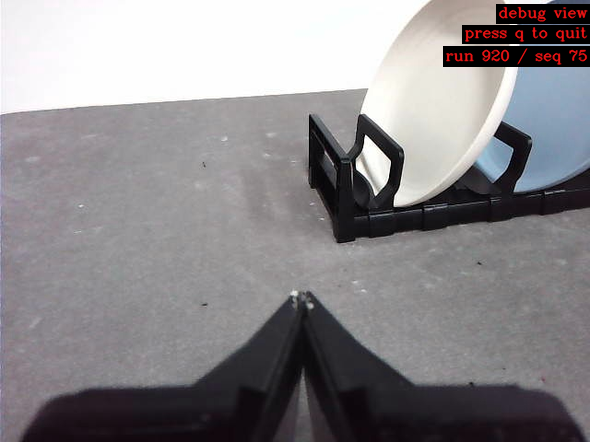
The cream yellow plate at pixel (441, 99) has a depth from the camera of 38.9 centimeters.
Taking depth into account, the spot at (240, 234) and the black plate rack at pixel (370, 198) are 12.3 centimeters apart.
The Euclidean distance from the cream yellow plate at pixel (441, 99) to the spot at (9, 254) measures 40.2 centimeters.
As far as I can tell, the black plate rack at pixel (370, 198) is 38.4 centimeters from the camera.
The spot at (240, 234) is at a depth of 37.8 centimeters.
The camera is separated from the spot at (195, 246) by 36.2 centimeters.
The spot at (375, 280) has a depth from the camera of 32.4 centimeters.
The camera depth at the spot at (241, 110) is 67.5 centimeters.
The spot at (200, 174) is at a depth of 48.2 centimeters.
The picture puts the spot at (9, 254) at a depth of 35.3 centimeters.
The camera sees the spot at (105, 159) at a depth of 51.7 centimeters.
